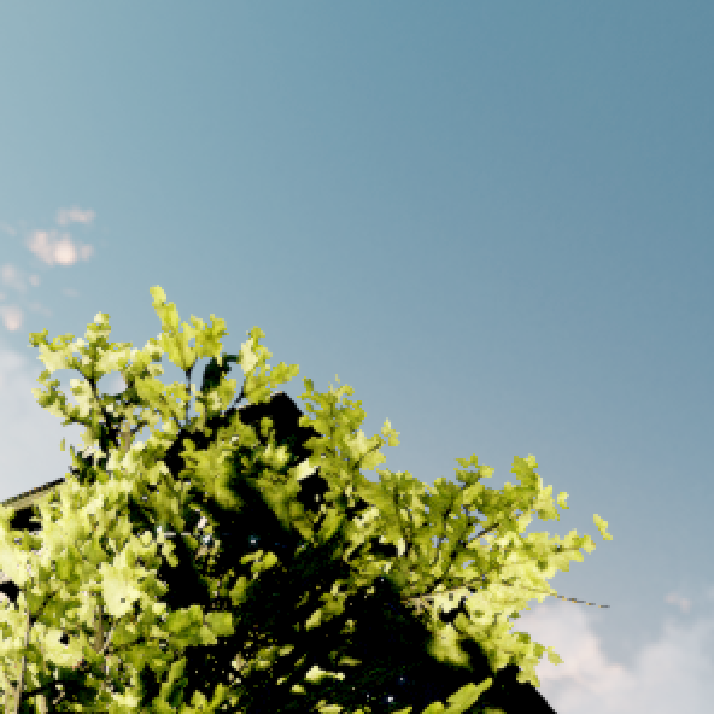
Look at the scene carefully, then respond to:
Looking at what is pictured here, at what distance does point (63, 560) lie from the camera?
159 inches

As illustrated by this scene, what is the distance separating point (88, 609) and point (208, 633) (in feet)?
5.06

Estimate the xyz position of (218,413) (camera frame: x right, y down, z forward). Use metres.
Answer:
(-1.26, 0.57, 7.22)

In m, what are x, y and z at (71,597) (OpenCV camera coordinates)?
(-1.61, 1.40, 4.44)

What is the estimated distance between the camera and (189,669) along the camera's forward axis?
5.55 meters

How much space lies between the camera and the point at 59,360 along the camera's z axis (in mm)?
7466

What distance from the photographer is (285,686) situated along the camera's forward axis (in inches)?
267

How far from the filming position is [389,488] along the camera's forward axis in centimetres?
544

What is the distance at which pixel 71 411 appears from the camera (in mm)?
7261

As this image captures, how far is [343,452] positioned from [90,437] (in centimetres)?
289

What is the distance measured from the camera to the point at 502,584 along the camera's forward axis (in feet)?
17.4

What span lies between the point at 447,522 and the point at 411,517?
0.87 ft

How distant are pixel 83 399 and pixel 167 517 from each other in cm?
196

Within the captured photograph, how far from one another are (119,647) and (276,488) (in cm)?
171

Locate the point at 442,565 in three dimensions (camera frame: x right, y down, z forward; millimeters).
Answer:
(627, 1537, 5430)

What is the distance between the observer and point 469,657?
5500mm

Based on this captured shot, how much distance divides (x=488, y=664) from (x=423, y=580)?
80cm

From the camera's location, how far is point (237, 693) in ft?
22.5
